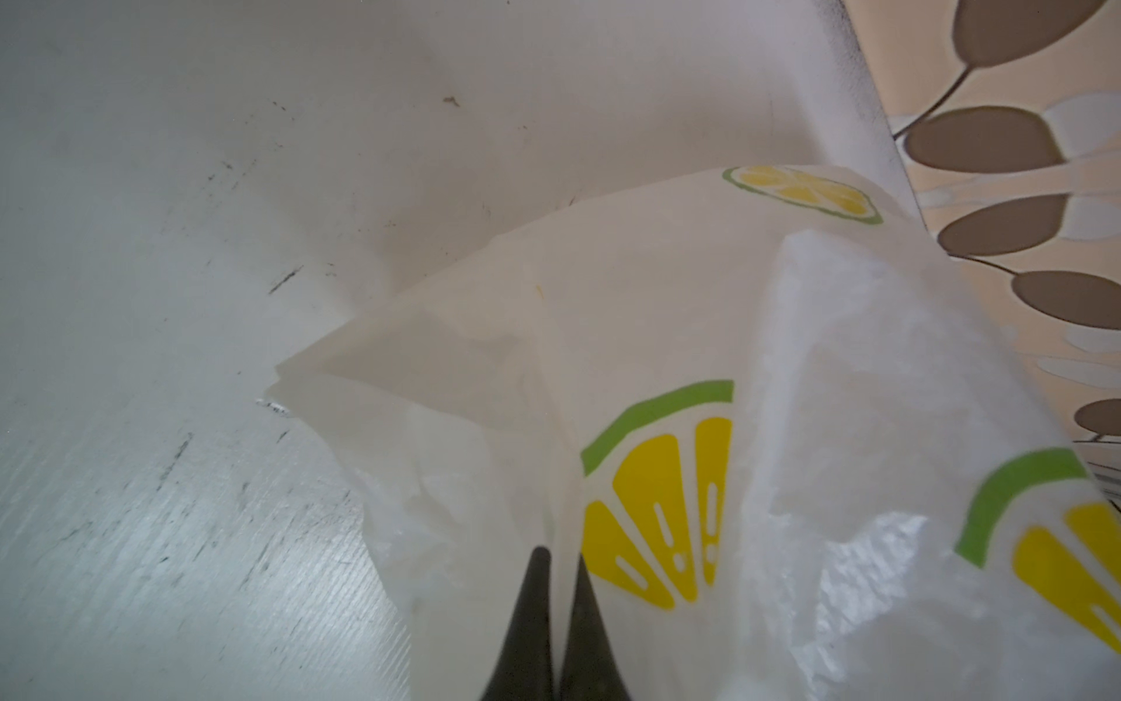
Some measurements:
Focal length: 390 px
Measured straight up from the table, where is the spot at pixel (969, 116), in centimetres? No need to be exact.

3cm

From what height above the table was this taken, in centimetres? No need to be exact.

18cm

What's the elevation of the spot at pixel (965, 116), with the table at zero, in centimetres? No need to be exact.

3cm

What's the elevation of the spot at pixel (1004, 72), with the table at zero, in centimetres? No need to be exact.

6cm

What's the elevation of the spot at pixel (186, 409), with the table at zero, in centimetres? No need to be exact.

0cm

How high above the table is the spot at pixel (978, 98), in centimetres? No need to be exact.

4cm

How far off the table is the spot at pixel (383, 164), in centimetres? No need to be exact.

0cm

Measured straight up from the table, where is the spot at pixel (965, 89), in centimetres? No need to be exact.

4cm

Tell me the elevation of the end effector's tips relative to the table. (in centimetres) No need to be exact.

10cm

